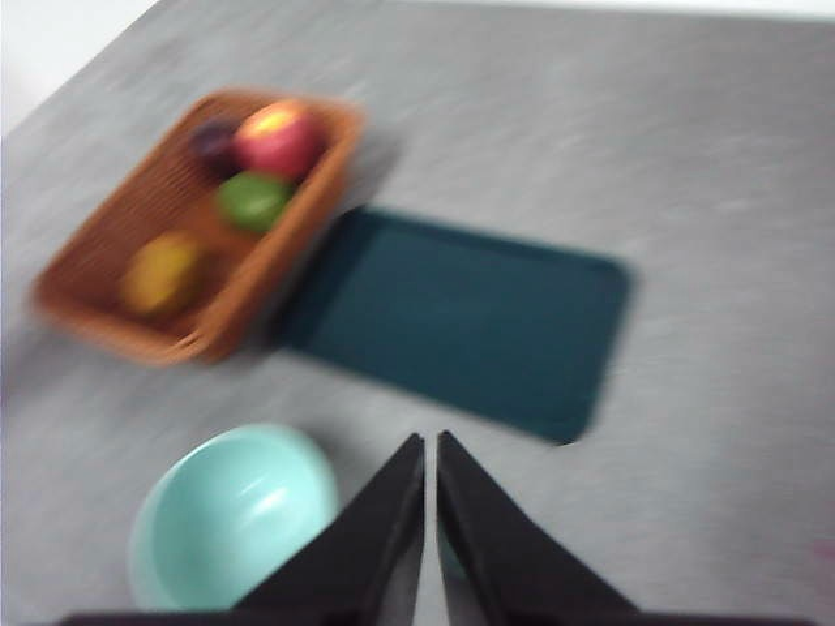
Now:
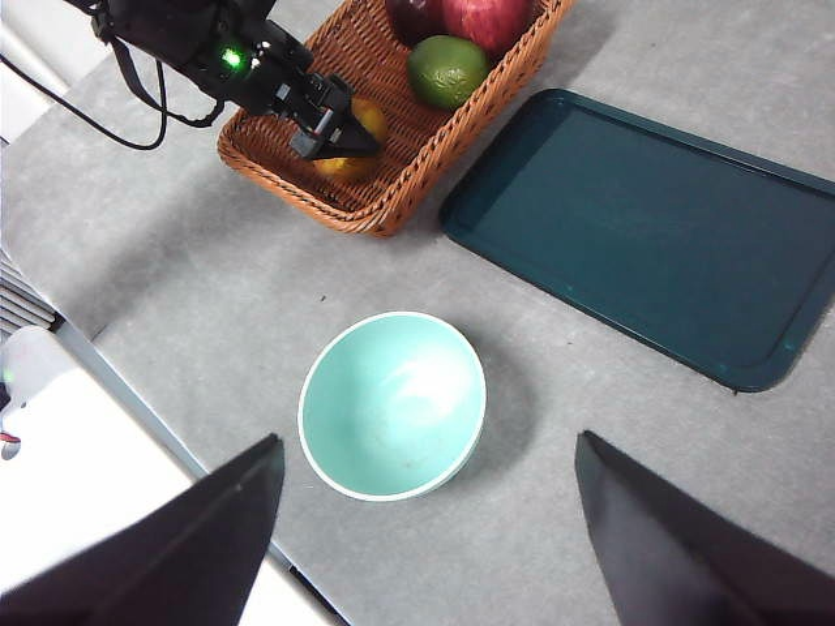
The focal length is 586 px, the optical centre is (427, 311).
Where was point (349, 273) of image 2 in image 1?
[185, 404]
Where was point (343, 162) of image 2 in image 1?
[163, 298]
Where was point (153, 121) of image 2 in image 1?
out of view
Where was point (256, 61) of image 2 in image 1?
moved
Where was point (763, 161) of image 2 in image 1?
[540, 244]
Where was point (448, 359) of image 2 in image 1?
[294, 470]
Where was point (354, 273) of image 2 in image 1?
[191, 403]
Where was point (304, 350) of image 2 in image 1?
[144, 494]
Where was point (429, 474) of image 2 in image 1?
hidden
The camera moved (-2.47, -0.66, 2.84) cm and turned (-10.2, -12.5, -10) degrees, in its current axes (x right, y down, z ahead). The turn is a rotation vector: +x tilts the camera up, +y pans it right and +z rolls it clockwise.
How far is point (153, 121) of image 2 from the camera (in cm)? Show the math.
Same point in image 1: out of view, so can't triangulate
Estimated depth ≈ 63.6 cm
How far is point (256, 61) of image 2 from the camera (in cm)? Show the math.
Same point in image 1: it moved, so can't triangulate
Estimated depth ≈ 38.4 cm
